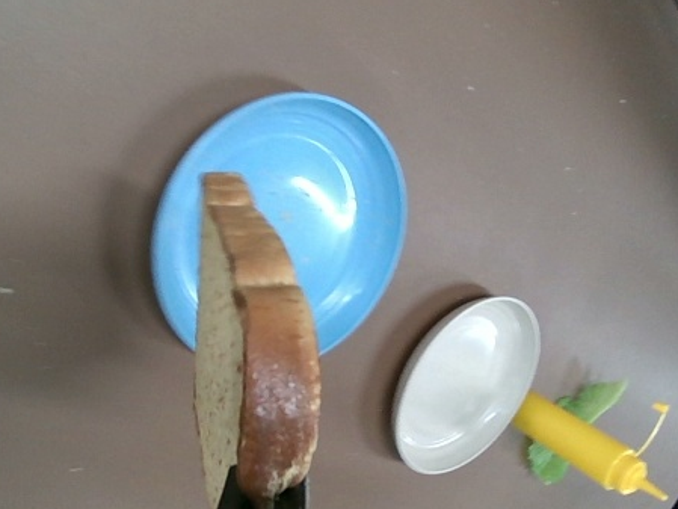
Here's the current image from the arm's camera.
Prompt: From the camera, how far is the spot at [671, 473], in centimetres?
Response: It's about 118.8 centimetres away.

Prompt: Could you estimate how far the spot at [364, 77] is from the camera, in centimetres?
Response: I'd estimate 42.6 centimetres.

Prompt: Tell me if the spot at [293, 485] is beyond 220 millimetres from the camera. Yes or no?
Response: no

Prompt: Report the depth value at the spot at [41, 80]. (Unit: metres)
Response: The spot at [41, 80] sits about 0.302 metres away.

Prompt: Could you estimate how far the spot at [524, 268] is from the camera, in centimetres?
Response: It's about 62.8 centimetres away.

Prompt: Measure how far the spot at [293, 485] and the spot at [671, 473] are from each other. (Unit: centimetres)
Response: Looks like 130.4 centimetres.

